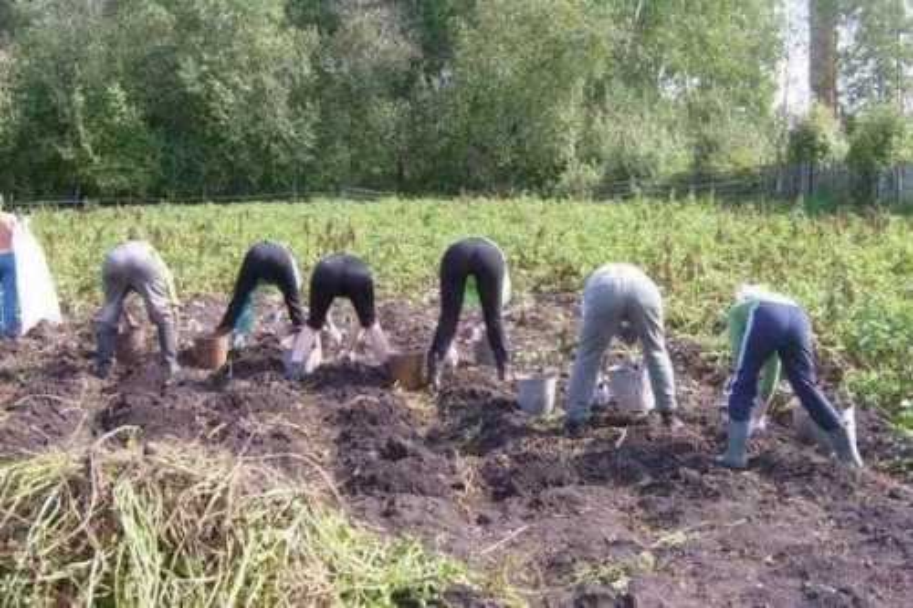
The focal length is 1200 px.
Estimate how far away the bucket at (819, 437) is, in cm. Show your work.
Edge pixels: (794, 426), (856, 426)
Real size ≈ 33.6 cm
Size in the image = 856 - 794 = 62 px
Distance from the camera = focal length × real size / size in the image = 1200 × 33.6 / 62 = 650.3 cm
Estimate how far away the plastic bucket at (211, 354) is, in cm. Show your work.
Edge pixels: (211, 334), (211, 370)
Real size ≈ 24.9 cm
Size in the image = 370 - 334 = 36 px
Distance from the camera = focal length × real size / size in the image = 1200 × 24.9 / 36 = 830.0 cm
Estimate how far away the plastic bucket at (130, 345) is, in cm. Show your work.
Edge pixels: (130, 325), (130, 365)
Real size ≈ 28.3 cm
Size in the image = 365 - 325 = 40 px
Distance from the camera = focal length × real size / size in the image = 1200 × 28.3 / 40 = 849.0 cm
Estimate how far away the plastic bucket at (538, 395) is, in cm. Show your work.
Edge pixels: (516, 395), (556, 395)
Real size ≈ 23.3 cm
Size in the image = 556 - 516 = 40 px
Distance from the camera = focal length × real size / size in the image = 1200 × 23.3 / 40 = 699.0 cm
